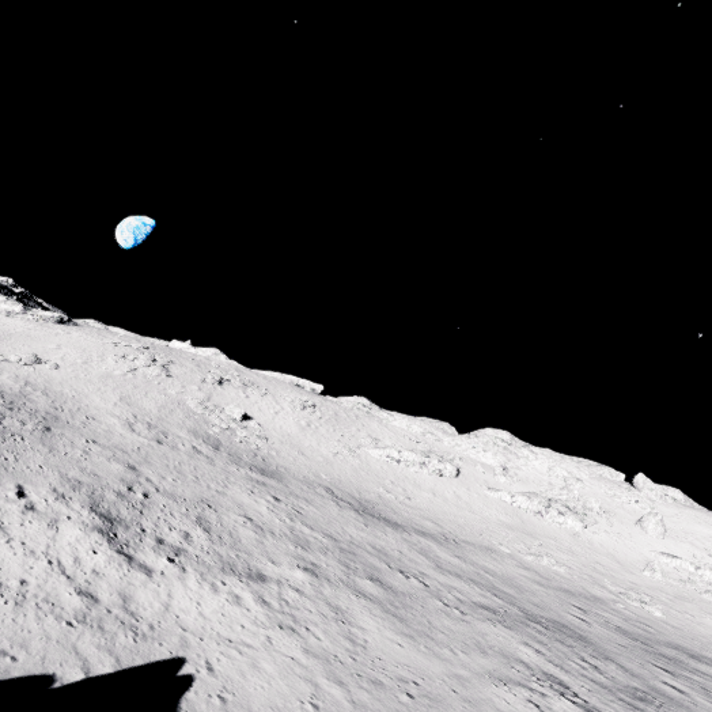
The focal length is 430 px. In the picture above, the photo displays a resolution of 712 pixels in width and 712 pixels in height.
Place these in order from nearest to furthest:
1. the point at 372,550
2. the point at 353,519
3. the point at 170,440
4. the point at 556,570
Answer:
the point at 372,550 < the point at 353,519 < the point at 170,440 < the point at 556,570

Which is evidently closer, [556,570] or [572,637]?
[572,637]

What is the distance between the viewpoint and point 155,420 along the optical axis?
42.5 m

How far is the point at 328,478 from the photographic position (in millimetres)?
46004

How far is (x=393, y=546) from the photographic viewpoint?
31659 mm

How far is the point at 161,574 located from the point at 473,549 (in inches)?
1159

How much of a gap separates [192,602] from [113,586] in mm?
3012

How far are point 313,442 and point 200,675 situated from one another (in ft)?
133

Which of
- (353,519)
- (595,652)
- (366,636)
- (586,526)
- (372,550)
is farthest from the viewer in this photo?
(586,526)

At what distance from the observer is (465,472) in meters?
61.0

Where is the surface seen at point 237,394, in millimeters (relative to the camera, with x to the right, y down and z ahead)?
(-15668, 5174, 57869)

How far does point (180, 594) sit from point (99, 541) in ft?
15.3

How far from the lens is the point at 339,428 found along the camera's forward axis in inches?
2415

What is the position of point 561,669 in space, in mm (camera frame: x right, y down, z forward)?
(9394, 14274, 20593)

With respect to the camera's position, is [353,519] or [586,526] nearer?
[353,519]

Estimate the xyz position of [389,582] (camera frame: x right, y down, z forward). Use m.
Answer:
(1.87, 12.62, 24.96)

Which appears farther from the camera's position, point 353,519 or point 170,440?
point 170,440

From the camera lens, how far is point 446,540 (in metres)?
40.2

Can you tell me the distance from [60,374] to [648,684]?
2045 inches

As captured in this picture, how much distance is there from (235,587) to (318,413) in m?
43.4

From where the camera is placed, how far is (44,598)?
597 inches

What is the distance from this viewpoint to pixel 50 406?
3493cm

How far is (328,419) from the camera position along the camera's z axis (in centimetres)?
6299
